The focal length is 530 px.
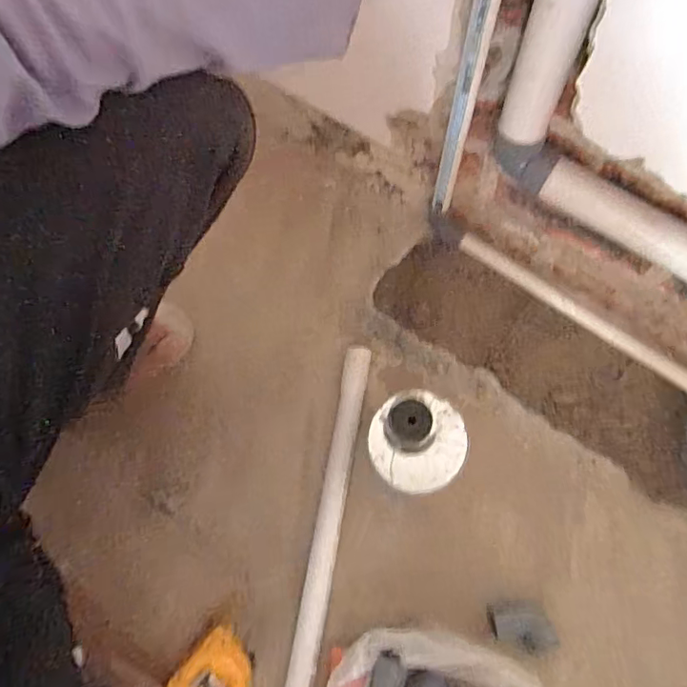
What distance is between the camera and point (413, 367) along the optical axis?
652 millimetres

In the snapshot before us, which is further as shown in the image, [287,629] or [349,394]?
[349,394]

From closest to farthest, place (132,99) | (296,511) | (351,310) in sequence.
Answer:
(132,99) → (296,511) → (351,310)

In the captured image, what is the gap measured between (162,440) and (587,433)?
537mm

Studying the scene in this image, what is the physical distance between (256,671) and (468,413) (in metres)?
0.33

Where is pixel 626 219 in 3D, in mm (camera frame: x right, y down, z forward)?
(294, -128, 517)

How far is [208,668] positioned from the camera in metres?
0.52

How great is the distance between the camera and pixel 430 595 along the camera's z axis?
1.884ft

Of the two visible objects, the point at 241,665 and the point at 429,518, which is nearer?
the point at 241,665

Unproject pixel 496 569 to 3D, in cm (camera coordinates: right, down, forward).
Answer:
(16.3, 23.4, 57.2)

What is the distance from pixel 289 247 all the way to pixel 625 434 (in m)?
0.52

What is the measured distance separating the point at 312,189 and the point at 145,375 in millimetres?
331

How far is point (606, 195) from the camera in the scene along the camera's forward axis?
520 millimetres

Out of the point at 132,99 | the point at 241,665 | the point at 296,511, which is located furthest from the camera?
the point at 296,511

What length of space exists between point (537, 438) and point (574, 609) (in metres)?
0.17

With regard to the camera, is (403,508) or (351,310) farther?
(351,310)

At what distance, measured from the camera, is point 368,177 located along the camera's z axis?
2.407ft

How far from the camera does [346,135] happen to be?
0.72 metres

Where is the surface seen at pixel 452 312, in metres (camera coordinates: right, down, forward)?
(0.161, -0.048, 0.769)

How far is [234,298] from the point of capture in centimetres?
69.3

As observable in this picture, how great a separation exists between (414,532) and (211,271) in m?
0.41

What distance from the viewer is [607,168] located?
0.52 meters

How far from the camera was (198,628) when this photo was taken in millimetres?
564
